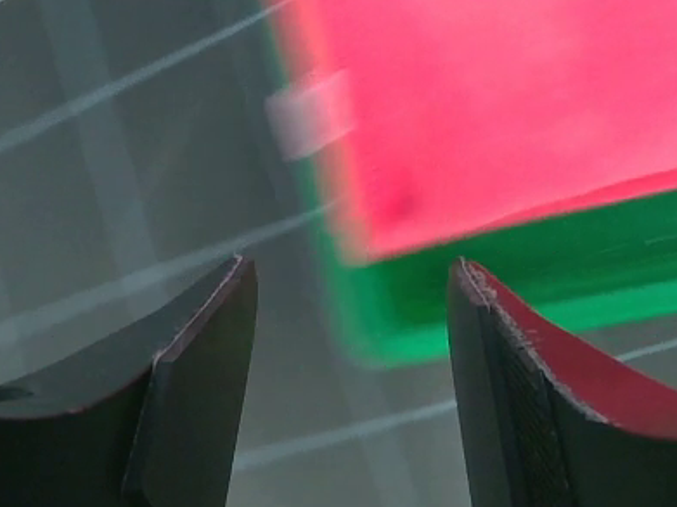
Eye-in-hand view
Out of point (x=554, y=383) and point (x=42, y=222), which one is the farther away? point (x=42, y=222)
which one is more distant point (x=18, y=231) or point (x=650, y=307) point (x=18, y=231)
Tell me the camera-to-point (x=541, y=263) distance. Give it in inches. 12.0
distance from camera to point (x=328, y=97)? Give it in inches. 10.5
